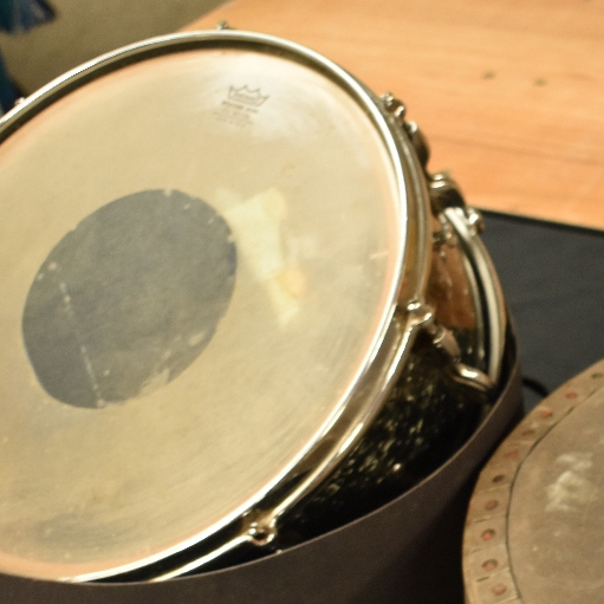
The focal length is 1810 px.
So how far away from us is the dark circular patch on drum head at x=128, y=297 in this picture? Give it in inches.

40.7 inches

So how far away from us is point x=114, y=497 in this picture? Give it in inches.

38.8 inches

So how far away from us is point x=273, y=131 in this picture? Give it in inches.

41.6 inches

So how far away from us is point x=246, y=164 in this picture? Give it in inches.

41.3 inches

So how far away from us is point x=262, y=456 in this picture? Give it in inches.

38.2 inches

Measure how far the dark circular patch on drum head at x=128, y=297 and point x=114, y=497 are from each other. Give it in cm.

12.1 centimetres

